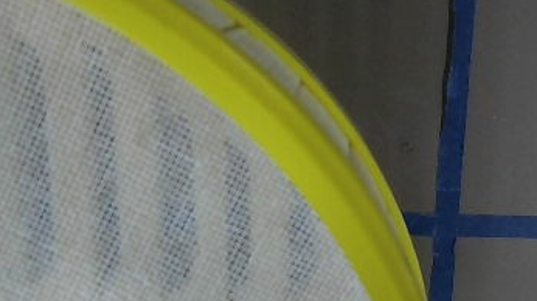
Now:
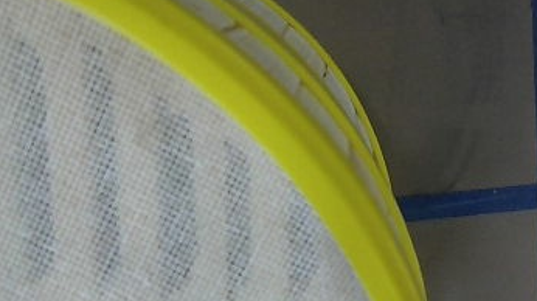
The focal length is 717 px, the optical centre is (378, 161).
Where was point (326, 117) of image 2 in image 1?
moved
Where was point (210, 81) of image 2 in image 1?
moved
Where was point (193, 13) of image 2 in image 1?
moved
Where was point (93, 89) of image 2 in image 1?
moved
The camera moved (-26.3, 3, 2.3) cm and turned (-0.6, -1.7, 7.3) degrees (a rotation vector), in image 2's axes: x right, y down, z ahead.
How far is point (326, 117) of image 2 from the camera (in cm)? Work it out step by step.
Same point in image 1: it moved, so can't triangulate
Depth by eye ≈ 13.0 cm
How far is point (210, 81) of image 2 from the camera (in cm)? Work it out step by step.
Same point in image 1: it moved, so can't triangulate
Depth by eye ≈ 11.6 cm
